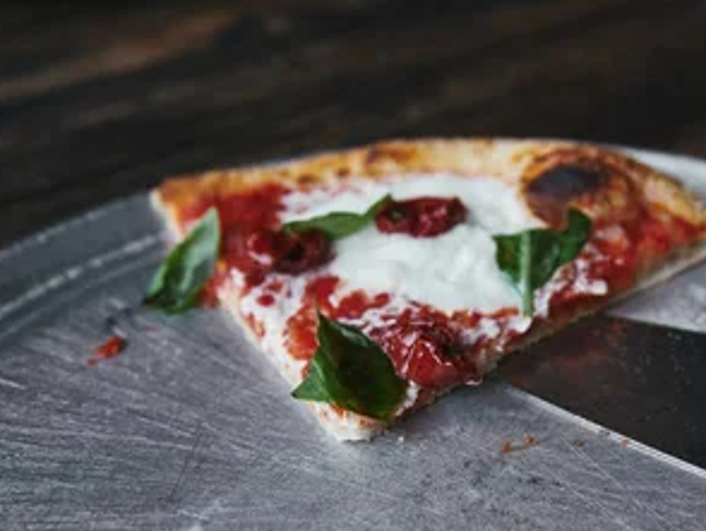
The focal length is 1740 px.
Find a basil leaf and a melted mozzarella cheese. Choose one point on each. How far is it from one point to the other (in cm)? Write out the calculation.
Basil leaf: at (351, 373), depth ≈ 40.0 cm
Melted mozzarella cheese: at (426, 258), depth ≈ 44.1 cm
Offset in the image plane ≈ 3.3 cm
Depth offset = 44.1 - 40.0 = 4.1 cm
Distance = √(offset in the image plane² + depth offset²) = √(3.3² + 4.1²) = 5.3 cm
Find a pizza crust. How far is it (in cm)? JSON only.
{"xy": [500, 164], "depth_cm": 47.9}
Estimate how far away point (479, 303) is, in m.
0.431
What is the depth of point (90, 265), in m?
0.452
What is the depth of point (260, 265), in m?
0.440
